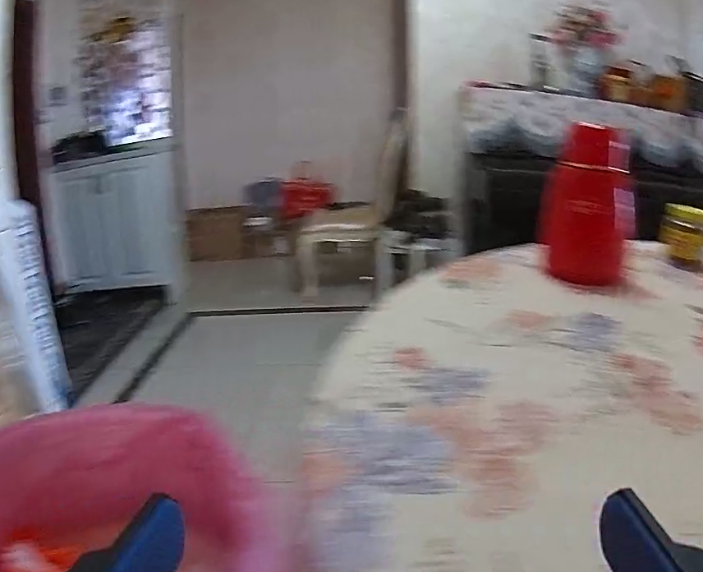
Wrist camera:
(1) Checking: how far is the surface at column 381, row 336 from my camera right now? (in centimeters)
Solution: 51.9 centimeters
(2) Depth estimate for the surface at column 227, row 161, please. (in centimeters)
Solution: 408.2 centimeters
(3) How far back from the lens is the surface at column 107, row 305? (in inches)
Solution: 118.8 inches
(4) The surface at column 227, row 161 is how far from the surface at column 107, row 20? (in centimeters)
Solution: 161.5 centimeters
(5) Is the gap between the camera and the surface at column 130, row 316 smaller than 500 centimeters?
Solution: yes
